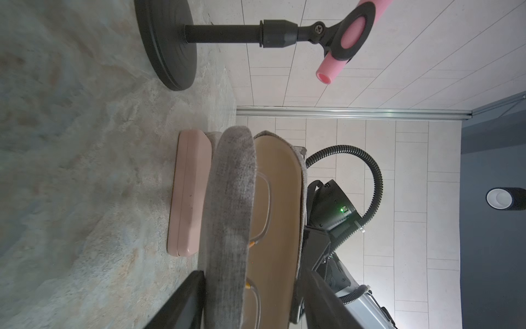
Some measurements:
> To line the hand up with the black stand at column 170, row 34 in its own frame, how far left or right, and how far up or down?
left 8.8 cm; up 12.2 cm
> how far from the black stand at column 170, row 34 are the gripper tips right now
22.6 cm
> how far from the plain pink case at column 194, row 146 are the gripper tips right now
18.6 cm
